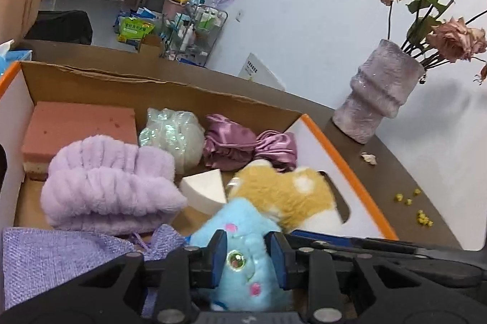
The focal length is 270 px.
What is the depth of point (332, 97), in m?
0.940
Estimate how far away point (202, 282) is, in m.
0.095
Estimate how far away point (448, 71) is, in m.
0.554
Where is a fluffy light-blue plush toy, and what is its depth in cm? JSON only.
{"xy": [246, 244], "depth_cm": 15.0}
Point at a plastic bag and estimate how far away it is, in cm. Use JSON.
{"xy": [176, 132], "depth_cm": 21.7}
